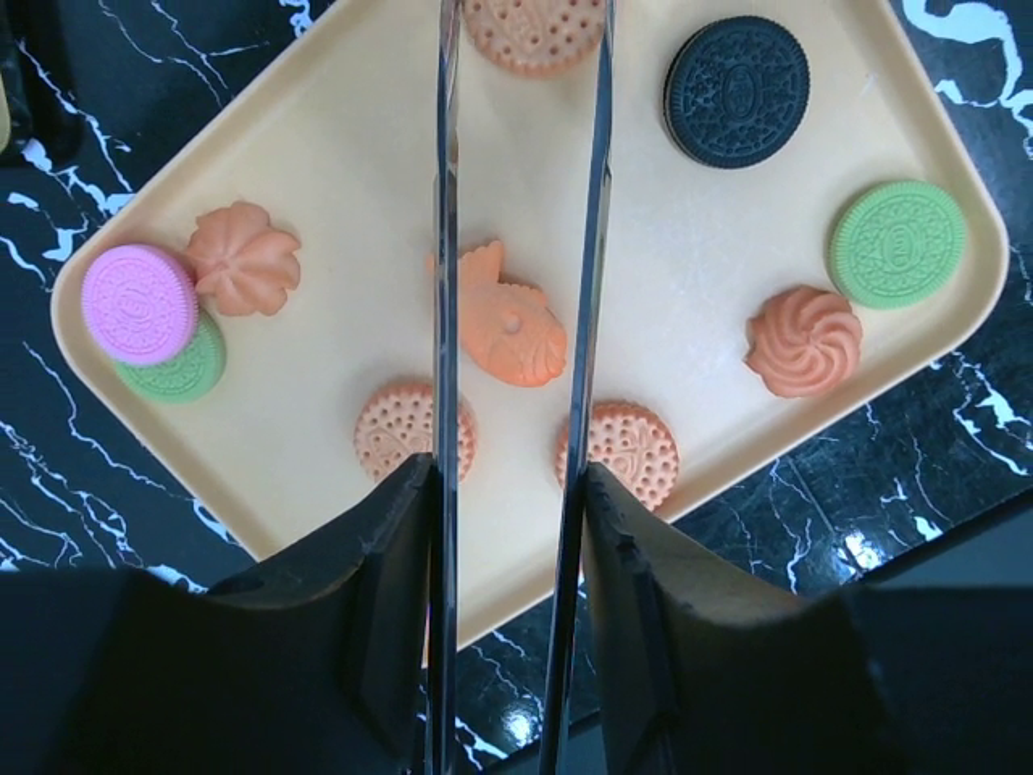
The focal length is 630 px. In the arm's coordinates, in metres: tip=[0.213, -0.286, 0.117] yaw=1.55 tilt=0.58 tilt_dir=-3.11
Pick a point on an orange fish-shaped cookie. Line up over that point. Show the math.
Orange fish-shaped cookie: pixel (510, 335)
Spot straight below the gripper: (521, 379)
Offset right in the picture ≈ -0.004 m
Offset up in the picture ≈ 0.017 m
Picture right, in the arm's axes = (cos(yaw), sin(yaw)) = (cos(1.55), sin(1.55)) = (0.021, 1.000)
Picture up, in the arm's axes = (-sin(yaw), cos(yaw)) = (-1.000, 0.021)
Move = offset right × picture right + offset up × picture up = -0.004 × (0.021, 1.000) + 0.017 × (-1.000, 0.021) = (-0.017, -0.004) m
New position = tip + move = (0.213, -0.286) + (-0.017, -0.004) = (0.196, -0.290) m
Length of the move = √((-0.017)² + (-0.004)²) = 0.017 m
Already lined up (within 0.02 m)? 0.017 < 0.02, so yes
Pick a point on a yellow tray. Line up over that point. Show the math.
Yellow tray: pixel (325, 141)
Spot straight below the gripper: (521, 379)
Offset right in the picture ≈ -0.073 m
Offset up in the picture ≈ 0.084 m
Picture right, in the arm's axes = (cos(yaw), sin(yaw)) = (cos(1.55), sin(1.55)) = (0.021, 1.000)
Picture up, in the arm's axes = (-sin(yaw), cos(yaw)) = (-1.000, 0.021)
Move = offset right × picture right + offset up × picture up = -0.073 × (0.021, 1.000) + 0.084 × (-1.000, 0.021) = (-0.086, -0.071) m
New position = tip + move = (0.213, -0.286) + (-0.086, -0.071) = (0.127, -0.357) m
Length of the move = √((-0.086)² + (-0.071)²) = 0.112 m
Already lined up (within 0.02 m)? 0.112 ≥ 0.02, so no
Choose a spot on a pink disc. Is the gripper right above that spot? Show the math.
Pink disc: pixel (138, 291)
Spot straight below the gripper: (521, 379)
Offset right in the picture ≈ -0.143 m
Offset up in the picture ≈ 0.031 m
Picture right, in the arm's axes = (cos(yaw), sin(yaw)) = (cos(1.55), sin(1.55)) = (0.021, 1.000)
Picture up, in the arm's axes = (-sin(yaw), cos(yaw)) = (-1.000, 0.021)
Move = offset right × picture right + offset up × picture up = -0.143 × (0.021, 1.000) + 0.031 × (-1.000, 0.021) = (-0.034, -0.142) m
New position = tip + move = (0.213, -0.286) + (-0.034, -0.142) = (0.179, -0.428) m
Length of the move = √((-0.034)² + (-0.142)²) = 0.146 m
Lined up (within 0.02 m)? 0.146 ≥ 0.02, so no
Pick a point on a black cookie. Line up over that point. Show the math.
Black cookie: pixel (736, 89)
Spot straight below the gripper: (521, 379)
Offset right in the picture ≈ 0.068 m
Offset up in the picture ≈ 0.099 m
Picture right, in the arm's axes = (cos(yaw), sin(yaw)) = (cos(1.55), sin(1.55)) = (0.021, 1.000)
Picture up, in the arm's axes = (-sin(yaw), cos(yaw)) = (-1.000, 0.021)
Move = offset right × picture right + offset up × picture up = 0.068 × (0.021, 1.000) + 0.099 × (-1.000, 0.021) = (-0.098, 0.070) m
New position = tip + move = (0.213, -0.286) + (-0.098, 0.070) = (0.115, -0.216) m
Length of the move = √((-0.098)² + 0.070²) = 0.120 m
Already lined up (within 0.02 m)? 0.120 ≥ 0.02, so no
